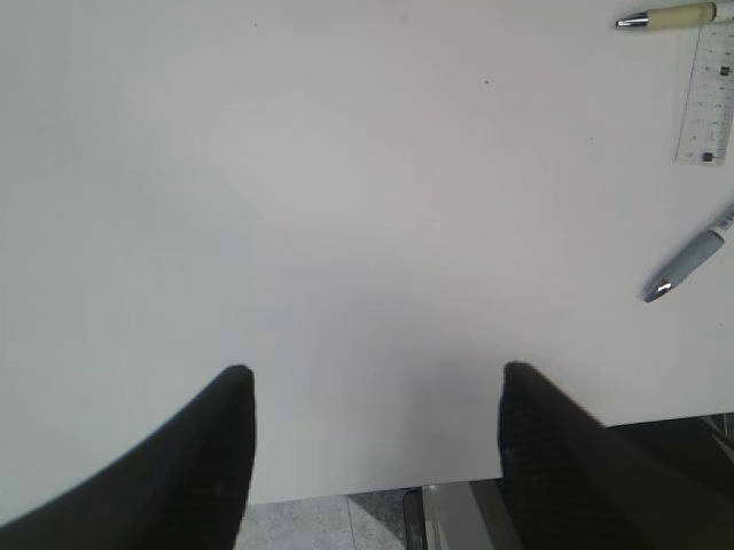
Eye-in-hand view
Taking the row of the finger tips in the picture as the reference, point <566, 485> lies below it.
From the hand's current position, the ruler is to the right.
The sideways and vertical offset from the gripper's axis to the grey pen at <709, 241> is 20 centimeters right and 4 centimeters down.
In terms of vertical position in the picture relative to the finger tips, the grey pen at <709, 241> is further up.
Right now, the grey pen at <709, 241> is 30 centimeters from the gripper tips.
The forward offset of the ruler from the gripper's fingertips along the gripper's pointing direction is 25 centimeters.
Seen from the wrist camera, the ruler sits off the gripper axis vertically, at 4 centimeters up.
